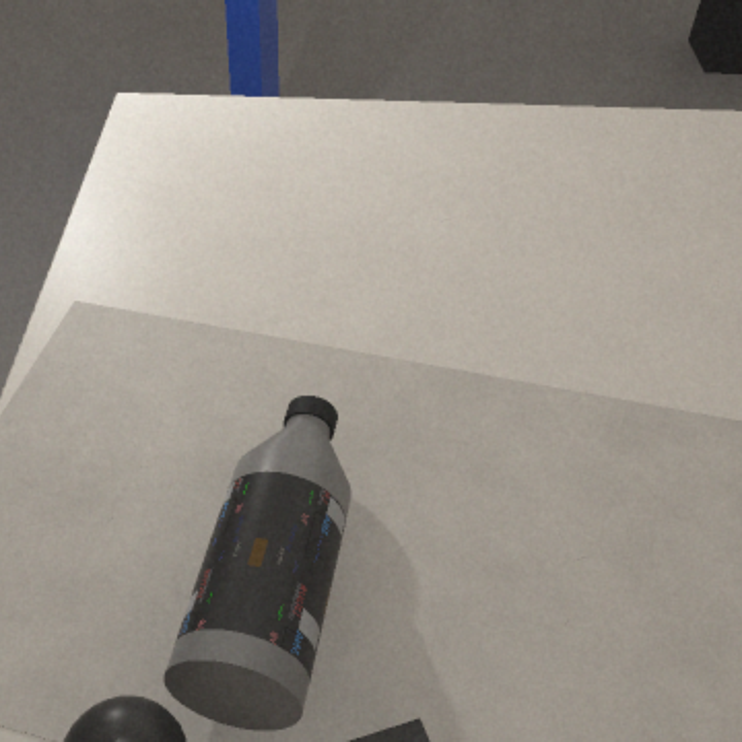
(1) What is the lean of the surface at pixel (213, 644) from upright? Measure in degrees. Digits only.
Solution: 73
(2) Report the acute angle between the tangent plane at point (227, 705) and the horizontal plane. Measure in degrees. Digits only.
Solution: 90
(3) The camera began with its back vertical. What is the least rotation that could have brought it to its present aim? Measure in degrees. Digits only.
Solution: 46
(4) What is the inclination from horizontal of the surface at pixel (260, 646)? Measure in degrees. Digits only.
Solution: 20
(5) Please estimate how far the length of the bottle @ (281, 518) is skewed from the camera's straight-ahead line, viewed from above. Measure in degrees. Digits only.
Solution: 6
